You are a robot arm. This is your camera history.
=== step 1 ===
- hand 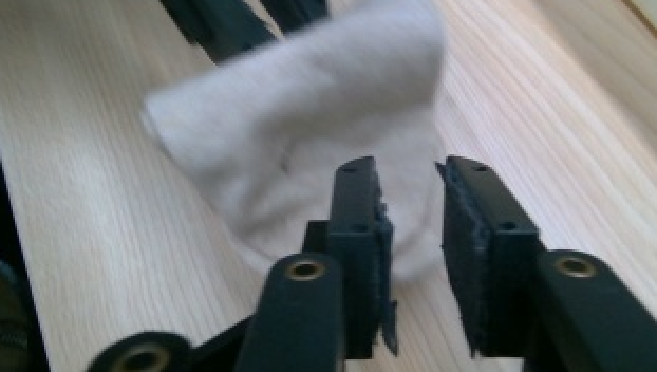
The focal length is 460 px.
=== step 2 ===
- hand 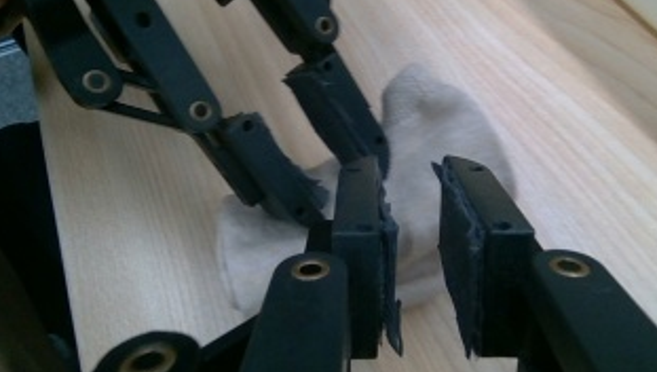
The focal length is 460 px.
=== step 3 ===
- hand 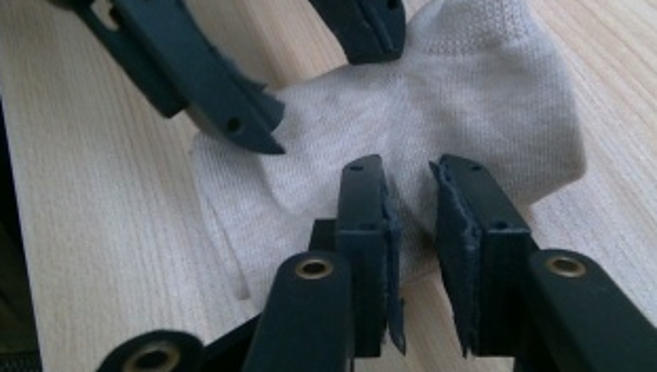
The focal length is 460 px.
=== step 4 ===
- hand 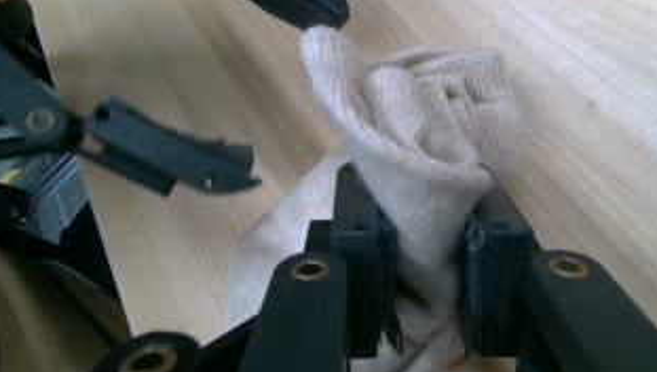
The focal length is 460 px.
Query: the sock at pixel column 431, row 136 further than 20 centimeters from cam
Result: nope
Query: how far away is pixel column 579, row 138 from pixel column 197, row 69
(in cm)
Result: 15.3 centimeters
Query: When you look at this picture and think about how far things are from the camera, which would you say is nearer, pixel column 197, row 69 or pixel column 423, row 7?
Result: Pixel column 423, row 7.
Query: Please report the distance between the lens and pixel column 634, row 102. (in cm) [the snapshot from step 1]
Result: Approximately 17.8 centimeters.
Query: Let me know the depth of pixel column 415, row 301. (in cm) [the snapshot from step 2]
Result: It's about 15.1 centimeters away.
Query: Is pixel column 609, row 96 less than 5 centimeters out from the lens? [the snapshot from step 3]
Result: nope
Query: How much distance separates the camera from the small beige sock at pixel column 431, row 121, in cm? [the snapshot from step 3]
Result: I'd say 9.3 centimeters.
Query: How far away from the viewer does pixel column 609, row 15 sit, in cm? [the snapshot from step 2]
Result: It's roughly 20.4 centimeters from the lens.
